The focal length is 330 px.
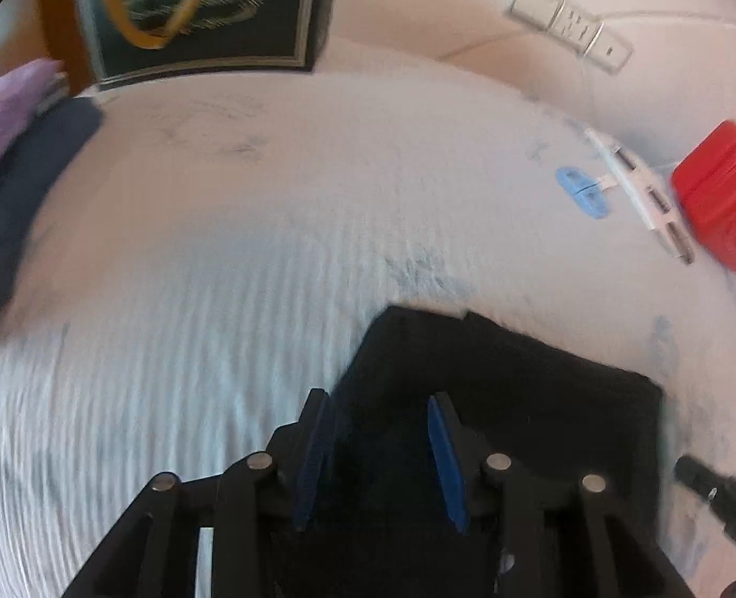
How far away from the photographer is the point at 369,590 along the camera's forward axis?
93 millimetres

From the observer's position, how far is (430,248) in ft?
0.641

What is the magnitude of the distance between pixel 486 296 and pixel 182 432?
0.599 ft

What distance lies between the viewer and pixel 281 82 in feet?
0.813

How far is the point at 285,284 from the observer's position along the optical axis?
16.6cm

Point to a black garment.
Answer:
[509, 383]

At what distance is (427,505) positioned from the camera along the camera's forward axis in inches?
4.57

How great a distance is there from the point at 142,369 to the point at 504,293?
0.692 ft

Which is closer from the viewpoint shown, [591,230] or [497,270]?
[497,270]

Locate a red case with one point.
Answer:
(733, 197)

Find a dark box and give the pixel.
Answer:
[201, 11]

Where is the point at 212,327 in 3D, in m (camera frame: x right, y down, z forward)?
(-0.077, 0.013, 0.148)

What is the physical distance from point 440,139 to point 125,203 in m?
0.247

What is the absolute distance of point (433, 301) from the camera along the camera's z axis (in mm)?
180

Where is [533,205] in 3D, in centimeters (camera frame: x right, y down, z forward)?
(13.8, -8.0, 24.1)

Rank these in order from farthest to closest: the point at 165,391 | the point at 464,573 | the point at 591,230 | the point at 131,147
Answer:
the point at 591,230 > the point at 131,147 > the point at 165,391 > the point at 464,573

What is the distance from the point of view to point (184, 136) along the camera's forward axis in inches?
7.80

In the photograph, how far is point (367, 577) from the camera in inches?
3.77

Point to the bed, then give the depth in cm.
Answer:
(244, 255), 16.8 cm

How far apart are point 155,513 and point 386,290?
0.149 meters

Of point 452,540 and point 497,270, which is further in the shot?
point 497,270
